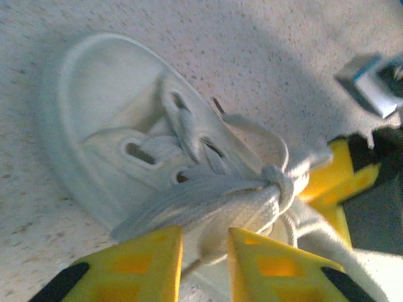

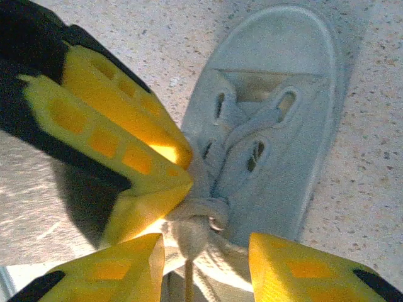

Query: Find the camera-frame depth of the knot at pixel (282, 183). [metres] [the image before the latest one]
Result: About 0.102 m.
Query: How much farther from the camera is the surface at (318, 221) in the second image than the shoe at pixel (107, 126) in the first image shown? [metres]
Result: 0.038 m.
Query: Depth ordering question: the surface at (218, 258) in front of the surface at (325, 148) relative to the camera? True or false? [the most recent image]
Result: True.
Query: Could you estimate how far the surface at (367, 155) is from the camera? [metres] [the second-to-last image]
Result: About 0.206 m.
